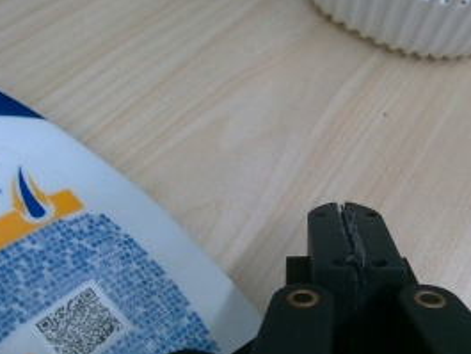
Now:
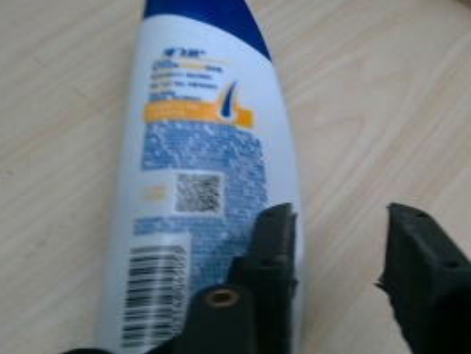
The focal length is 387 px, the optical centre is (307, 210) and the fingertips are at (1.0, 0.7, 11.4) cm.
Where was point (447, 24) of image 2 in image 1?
[331, 62]
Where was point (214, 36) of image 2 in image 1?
out of view
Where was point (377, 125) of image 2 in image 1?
[239, 212]
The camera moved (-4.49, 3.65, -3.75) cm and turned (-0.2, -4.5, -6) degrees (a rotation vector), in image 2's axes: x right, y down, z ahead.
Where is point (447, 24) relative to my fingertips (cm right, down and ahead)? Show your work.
In image 1: (331, 62)
Lens distortion: small
Corrected for the turn = (331, 62) rotated by (0.2, 4.5, 6) degrees = (377, 64)
Disparity in x = 377 - 447 = -70 px
Pixels from centre = 377 - 307 = 70 px
Depth = (focal length * move right - pixels from centre * move ahead) / disparity = (387 * (-4.49) - 70 * (-3.75)) / (-70) = (-1737.63 - (-262.5)) / (-70) = -1475.13 / (-70) = 21.1 cm
Right of the camera = (x - centre x) * depth / focal length = (447 - 307) * 21.1 / 387 = 7.6 cm
Down from the camera = (y - centre y) * depth / focal length = (24 - 210) * 21.1 / 387 = -10.1 cm
From the fingertips = (right, down, depth) - fingertips = (7.6, -10.1, 21.1) - (1.0, 0.7, 11.4) = (6.6, -10.8, 9.7) cm
Between the fingers? no
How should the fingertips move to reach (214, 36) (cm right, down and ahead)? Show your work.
In image 1: out of view, so can't triangulate
Depth by eye: about 14.1 cm
Right of the camera = (x - centre x) * depth / focal length = (214 - 307) * 14.1 / 387 = -3.4 cm
Down from the camera = (y - centre y) * depth / focal length = (36 - 210) * 14.1 / 387 = -6.3 cm
From the fingertips = (right, down, depth) - fingertips = (-3.4, -6.3, 14.1) - (1.0, 0.7, 11.4) = (-4.4, -7.0, 2.7) cm
Between the fingers? no
